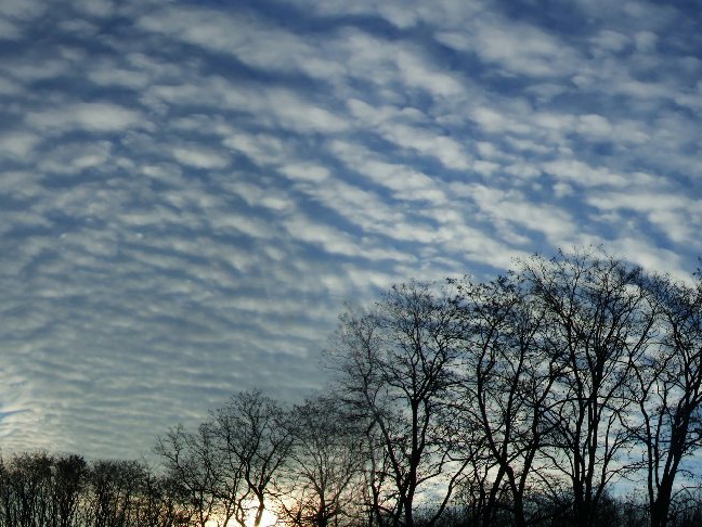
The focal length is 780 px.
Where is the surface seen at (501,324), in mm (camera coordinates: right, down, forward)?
(6479, 2647, 33759)

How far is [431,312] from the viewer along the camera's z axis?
36469 mm

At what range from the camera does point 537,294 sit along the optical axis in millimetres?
32716

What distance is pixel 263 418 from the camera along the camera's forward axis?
5458 cm

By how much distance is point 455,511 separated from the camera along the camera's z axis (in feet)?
132

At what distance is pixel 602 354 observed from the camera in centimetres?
3124

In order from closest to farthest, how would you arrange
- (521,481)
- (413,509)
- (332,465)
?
(521,481)
(413,509)
(332,465)

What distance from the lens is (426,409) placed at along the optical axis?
115 ft

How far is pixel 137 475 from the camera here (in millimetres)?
79431

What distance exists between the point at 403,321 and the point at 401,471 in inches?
267

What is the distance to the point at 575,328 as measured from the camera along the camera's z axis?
32.0 metres

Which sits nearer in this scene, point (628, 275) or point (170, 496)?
point (628, 275)

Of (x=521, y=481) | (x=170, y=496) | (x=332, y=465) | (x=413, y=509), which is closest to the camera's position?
(x=521, y=481)

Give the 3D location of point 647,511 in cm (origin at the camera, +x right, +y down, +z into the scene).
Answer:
(1183, 988, 3117)

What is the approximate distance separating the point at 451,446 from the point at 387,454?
4.83 meters

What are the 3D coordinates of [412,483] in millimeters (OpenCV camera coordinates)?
(2687, 9621, 34321)

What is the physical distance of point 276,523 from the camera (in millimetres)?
41157

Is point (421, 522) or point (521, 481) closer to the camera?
point (521, 481)

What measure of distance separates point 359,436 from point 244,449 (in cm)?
1798

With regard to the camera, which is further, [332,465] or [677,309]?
[332,465]

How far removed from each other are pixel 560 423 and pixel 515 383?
2.46 metres

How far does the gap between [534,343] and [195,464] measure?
1346 inches

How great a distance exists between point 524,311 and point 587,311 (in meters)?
2.59
